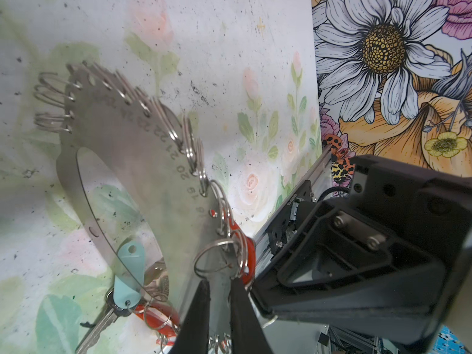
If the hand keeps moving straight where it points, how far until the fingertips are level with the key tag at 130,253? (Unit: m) 0.063
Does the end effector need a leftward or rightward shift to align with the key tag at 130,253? left
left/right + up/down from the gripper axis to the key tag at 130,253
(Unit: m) left: 0.073; down: 0.042
